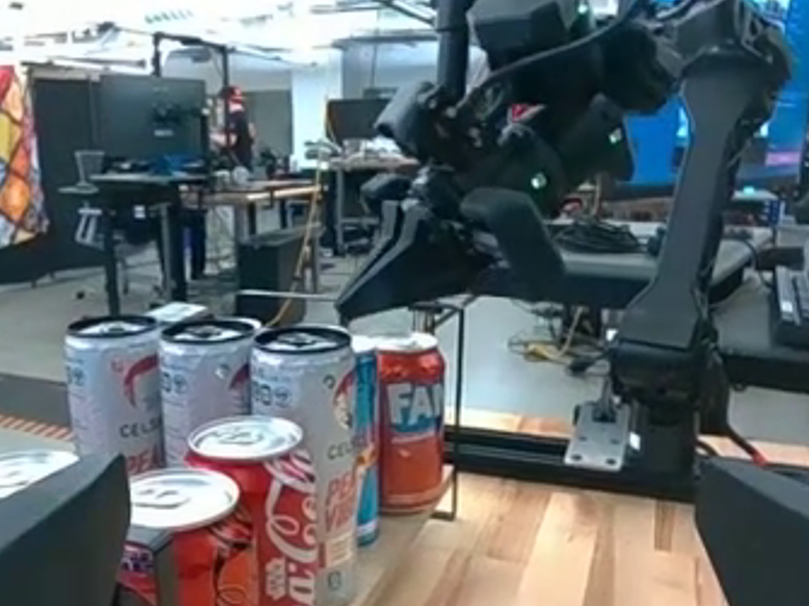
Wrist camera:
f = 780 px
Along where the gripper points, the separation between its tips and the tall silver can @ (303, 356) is eleven inches.
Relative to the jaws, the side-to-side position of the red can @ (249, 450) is two inches to the left.
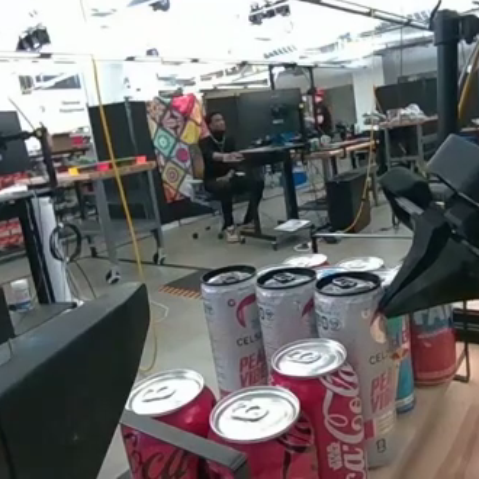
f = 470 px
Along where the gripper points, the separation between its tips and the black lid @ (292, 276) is eleven inches.
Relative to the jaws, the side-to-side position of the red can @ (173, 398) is three inches to the left.
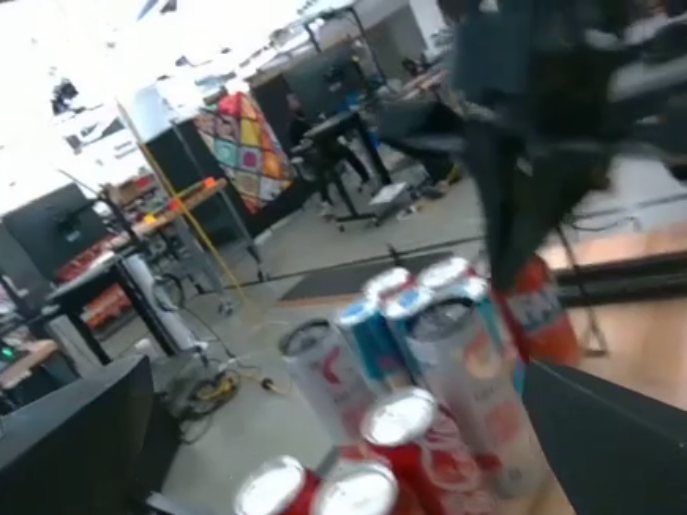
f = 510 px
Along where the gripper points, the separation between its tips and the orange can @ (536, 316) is thirteen inches.
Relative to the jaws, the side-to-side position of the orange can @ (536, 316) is eight inches to the right.
